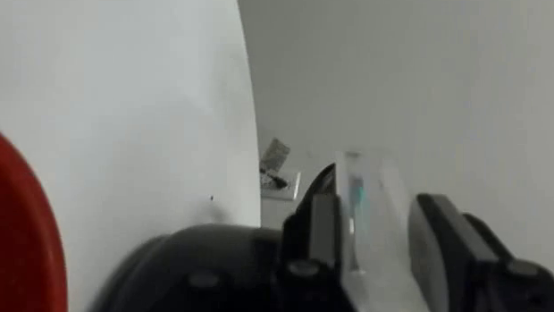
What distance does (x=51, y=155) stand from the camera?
32.9 cm

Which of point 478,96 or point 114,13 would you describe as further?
point 478,96

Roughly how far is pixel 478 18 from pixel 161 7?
4.025 ft

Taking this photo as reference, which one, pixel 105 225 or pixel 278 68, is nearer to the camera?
pixel 105 225

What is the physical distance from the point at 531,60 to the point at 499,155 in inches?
8.49

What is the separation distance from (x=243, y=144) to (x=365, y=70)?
1.09 m

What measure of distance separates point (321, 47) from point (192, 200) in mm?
1234

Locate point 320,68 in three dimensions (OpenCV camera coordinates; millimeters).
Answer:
(108, -220, 1656)

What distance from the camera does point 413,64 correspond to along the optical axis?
5.120ft

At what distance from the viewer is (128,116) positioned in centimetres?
39.2

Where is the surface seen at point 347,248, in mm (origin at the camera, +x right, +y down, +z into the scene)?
(17, 22, 159)

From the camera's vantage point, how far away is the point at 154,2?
41.3 cm

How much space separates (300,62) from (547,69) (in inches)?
22.75

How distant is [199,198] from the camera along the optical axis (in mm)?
489

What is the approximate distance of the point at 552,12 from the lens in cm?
144.1

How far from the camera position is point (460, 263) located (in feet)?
0.47

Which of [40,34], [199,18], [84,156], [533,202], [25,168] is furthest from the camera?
[533,202]

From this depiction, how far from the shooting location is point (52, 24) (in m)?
0.32

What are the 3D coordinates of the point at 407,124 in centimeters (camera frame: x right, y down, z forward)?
(30.5, -7.4, 155.8)

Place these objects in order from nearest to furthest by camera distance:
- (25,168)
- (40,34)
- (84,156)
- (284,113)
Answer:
1. (25,168)
2. (40,34)
3. (84,156)
4. (284,113)

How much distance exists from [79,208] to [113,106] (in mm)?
64

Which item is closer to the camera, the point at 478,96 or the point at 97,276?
the point at 97,276

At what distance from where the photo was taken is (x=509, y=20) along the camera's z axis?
4.847 ft
